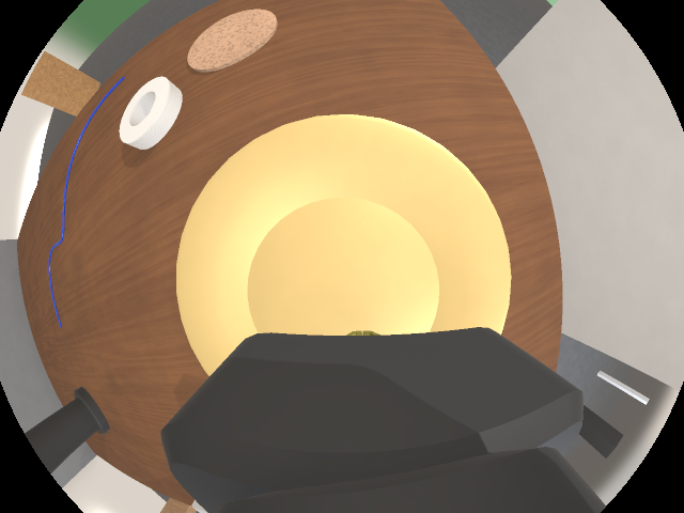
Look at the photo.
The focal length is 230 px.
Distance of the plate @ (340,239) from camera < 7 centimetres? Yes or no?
no
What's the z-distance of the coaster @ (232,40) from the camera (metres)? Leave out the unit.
0.110
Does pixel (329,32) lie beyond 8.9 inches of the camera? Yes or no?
no
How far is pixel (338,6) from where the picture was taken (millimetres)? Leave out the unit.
110
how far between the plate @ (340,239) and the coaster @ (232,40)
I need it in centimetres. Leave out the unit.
19.3
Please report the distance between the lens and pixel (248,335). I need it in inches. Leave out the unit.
4.8
